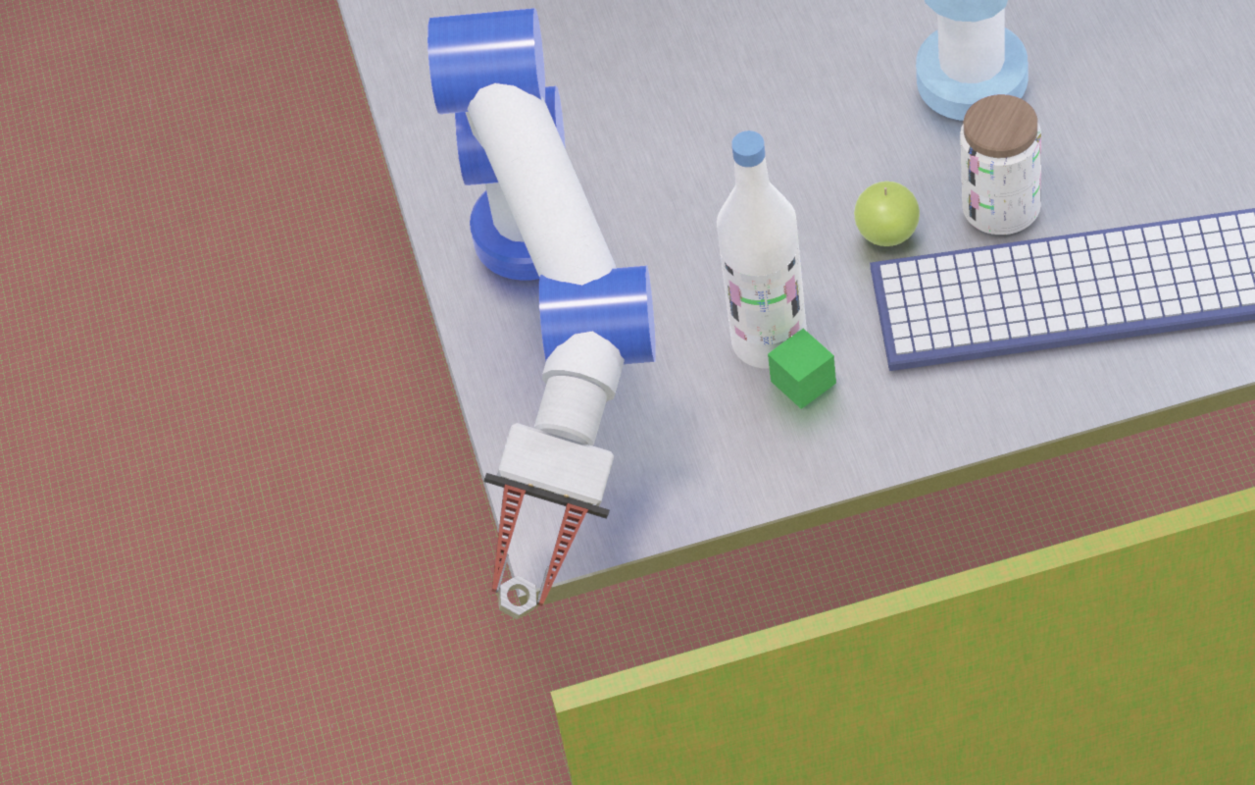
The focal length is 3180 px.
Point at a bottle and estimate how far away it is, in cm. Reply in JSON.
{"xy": [759, 257], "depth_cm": 301.1}
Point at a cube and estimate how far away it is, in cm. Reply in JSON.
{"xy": [802, 368], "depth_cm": 309.4}
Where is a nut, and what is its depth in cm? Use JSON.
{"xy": [523, 586], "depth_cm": 286.0}
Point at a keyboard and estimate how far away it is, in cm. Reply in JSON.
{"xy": [1067, 289], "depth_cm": 315.3}
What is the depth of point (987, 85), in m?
3.295
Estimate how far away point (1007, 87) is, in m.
3.291
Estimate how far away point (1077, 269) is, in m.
3.167
